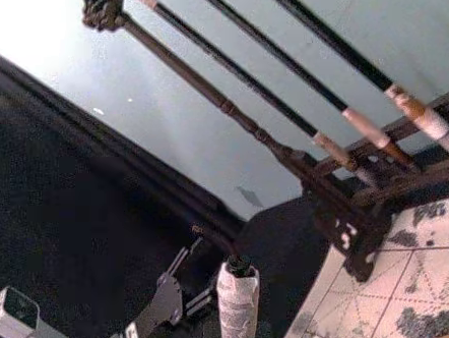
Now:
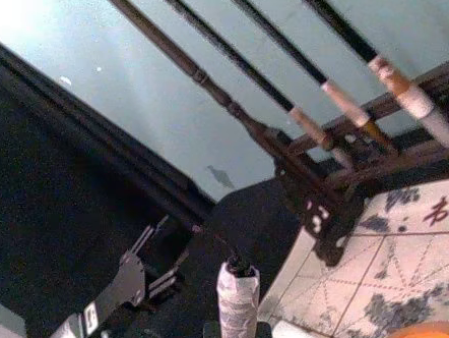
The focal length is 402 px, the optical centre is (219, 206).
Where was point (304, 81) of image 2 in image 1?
[325, 109]
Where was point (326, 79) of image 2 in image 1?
[346, 106]
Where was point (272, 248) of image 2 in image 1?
[303, 266]
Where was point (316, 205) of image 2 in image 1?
[344, 222]
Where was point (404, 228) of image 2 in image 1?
[432, 242]
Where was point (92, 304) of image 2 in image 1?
[133, 324]
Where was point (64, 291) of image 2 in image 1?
[102, 313]
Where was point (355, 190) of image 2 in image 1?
[381, 207]
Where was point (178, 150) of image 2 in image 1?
[207, 172]
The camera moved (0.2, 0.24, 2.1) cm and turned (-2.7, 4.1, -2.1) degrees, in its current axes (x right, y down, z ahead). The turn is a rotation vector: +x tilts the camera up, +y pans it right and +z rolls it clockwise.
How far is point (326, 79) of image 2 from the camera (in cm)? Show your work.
Match in image 1: (346, 106)
Lens distortion: small
Without the rotation = (346, 106) rotated by (2.7, -4.1, 2.1) degrees = (320, 92)
Shift in y = 92 - 79 = 13 px
Pixels from centre = 92 - 206 = -114 px
Depth = (focal length * move down - pixels from centre * move ahead) / shift = (402 * 0.24 - (-114) * 2.1) / 13 = (96.48 - (-239.4)) / 13 = 335.88 / 13 = 25.8 cm
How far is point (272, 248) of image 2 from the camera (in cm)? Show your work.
Match in image 1: (303, 266)
Lens distortion: small
Without the rotation = (303, 266) rotated by (2.7, -4.1, 2.1) degrees = (271, 249)
Shift in x = 271 - 272 = -1 px, too small to triangulate
Depth by eye ≈ 51.2 cm
